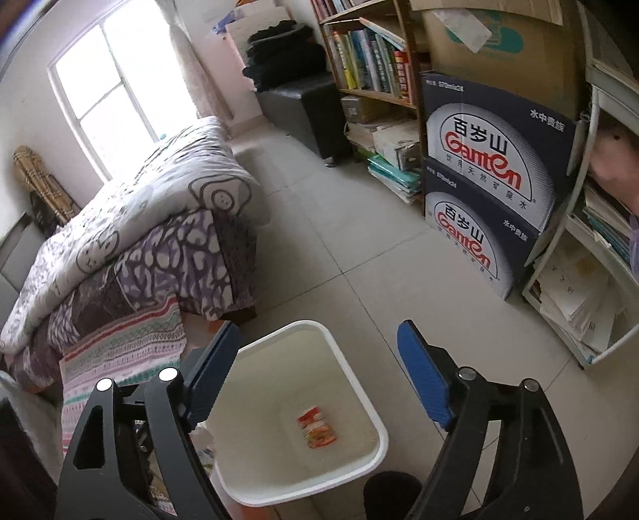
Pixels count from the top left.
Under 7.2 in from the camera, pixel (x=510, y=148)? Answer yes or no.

no

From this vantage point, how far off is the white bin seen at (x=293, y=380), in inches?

15.5 in

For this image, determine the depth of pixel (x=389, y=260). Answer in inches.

27.3 in

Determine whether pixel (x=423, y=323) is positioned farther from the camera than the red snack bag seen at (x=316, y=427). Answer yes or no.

yes

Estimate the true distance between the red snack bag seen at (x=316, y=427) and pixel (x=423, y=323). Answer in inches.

13.5 in

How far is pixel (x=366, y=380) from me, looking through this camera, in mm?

503 mm

